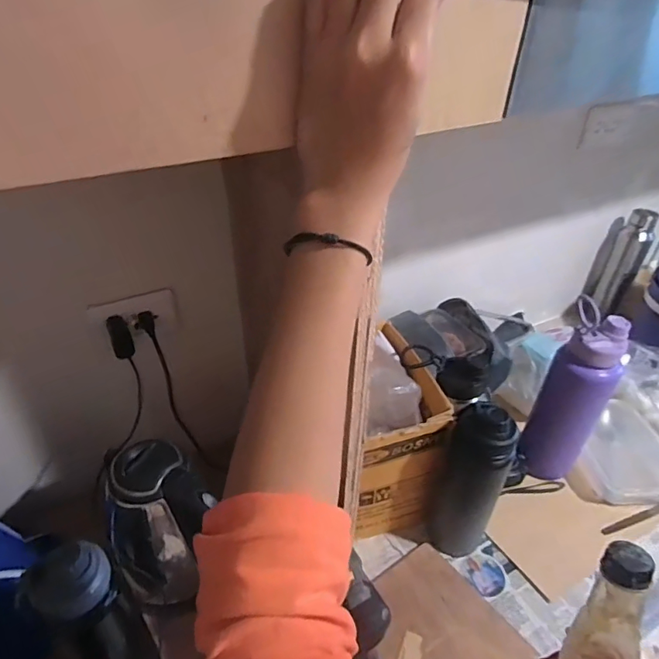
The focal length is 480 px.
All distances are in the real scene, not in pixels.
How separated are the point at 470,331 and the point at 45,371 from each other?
2.363 feet

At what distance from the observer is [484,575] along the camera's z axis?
69.0cm

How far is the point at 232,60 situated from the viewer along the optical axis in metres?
0.255

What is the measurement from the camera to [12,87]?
21.7cm

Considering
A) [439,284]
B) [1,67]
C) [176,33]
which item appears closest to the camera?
[1,67]

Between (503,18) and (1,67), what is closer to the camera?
(1,67)

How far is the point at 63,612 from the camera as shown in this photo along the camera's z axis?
0.402 meters

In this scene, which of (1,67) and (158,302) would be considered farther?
(158,302)

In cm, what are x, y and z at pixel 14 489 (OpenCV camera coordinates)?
(-48.6, 24.7, 69.7)

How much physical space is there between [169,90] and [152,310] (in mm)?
462

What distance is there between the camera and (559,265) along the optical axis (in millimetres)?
1219

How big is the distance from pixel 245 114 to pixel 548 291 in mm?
1134

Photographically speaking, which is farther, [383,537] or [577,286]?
[577,286]

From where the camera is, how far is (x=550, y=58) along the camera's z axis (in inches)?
42.25

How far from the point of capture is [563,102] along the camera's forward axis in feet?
3.642

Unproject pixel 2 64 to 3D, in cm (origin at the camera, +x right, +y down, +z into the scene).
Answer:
(-14.7, -11.8, 21.2)

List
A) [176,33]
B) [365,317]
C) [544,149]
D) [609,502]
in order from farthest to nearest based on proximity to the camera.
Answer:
[544,149] > [609,502] > [365,317] > [176,33]

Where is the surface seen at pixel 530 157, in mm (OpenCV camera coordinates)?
(466, -399, 1166)

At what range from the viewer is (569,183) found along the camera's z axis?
3.797ft

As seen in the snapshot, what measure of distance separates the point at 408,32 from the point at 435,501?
610mm

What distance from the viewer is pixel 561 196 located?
117.5 cm

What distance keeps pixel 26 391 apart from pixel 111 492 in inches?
11.87

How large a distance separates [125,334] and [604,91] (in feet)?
3.480
